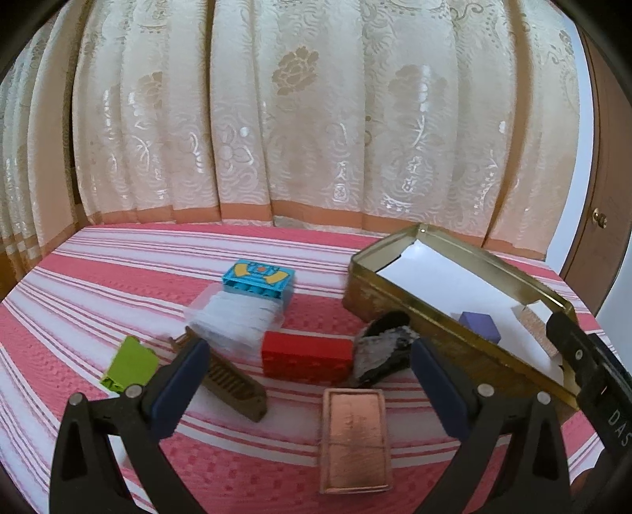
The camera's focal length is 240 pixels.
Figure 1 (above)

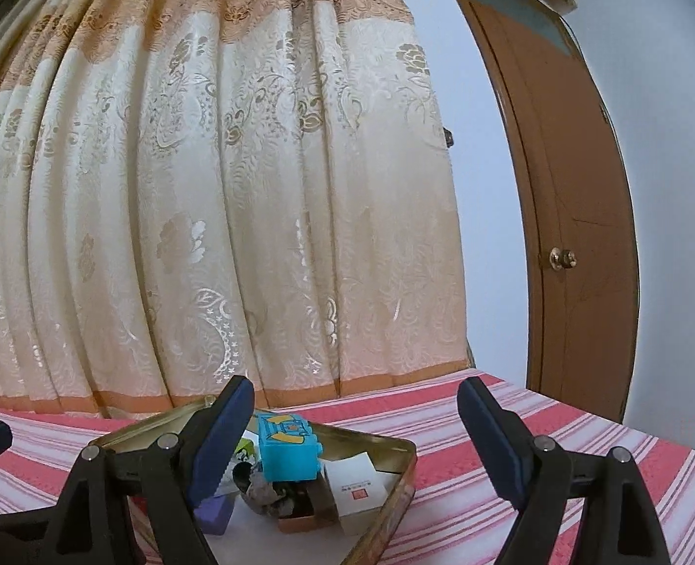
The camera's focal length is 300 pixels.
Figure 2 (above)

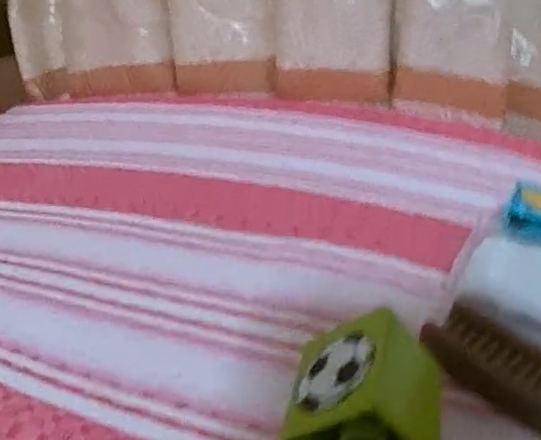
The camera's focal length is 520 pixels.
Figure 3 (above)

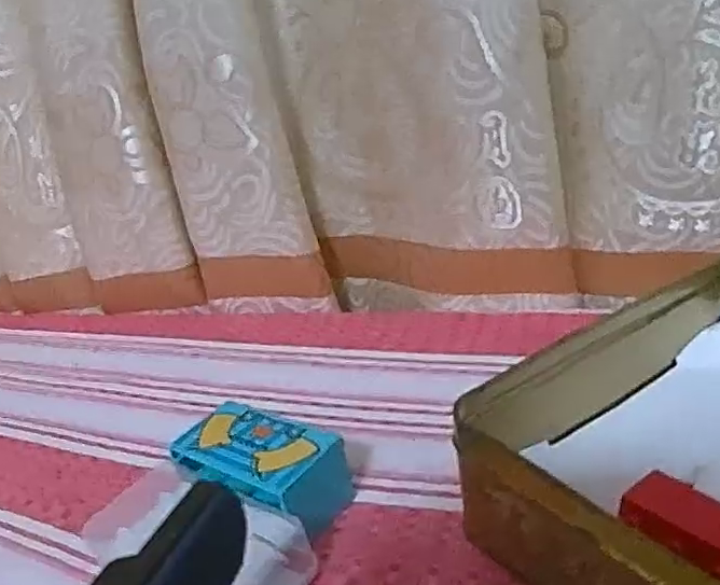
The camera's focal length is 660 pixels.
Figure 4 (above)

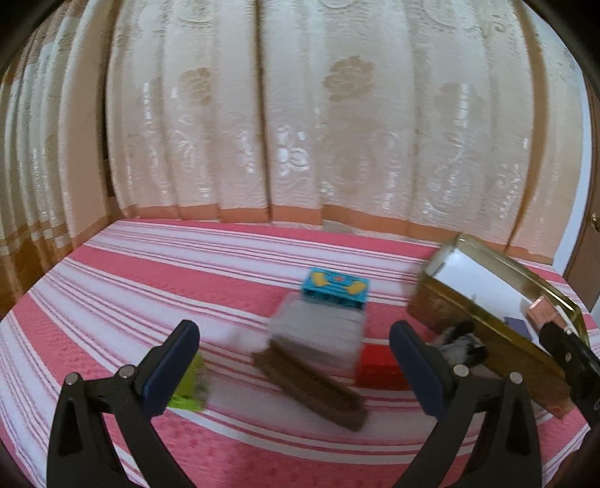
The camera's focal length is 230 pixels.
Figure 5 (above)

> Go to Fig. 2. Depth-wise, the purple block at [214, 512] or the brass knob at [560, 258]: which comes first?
purple block
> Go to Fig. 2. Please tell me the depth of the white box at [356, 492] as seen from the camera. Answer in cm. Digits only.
18.7
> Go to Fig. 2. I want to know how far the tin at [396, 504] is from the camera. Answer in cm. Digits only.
16.2
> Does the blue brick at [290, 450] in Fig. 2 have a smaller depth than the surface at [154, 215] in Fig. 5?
Yes.
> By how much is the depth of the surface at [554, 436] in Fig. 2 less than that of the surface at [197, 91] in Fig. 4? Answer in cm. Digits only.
11.6
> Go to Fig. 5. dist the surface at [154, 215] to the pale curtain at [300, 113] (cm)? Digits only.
36.4
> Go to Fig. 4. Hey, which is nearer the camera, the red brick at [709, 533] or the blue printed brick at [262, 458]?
red brick
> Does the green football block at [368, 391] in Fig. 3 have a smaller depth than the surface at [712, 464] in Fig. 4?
Yes.
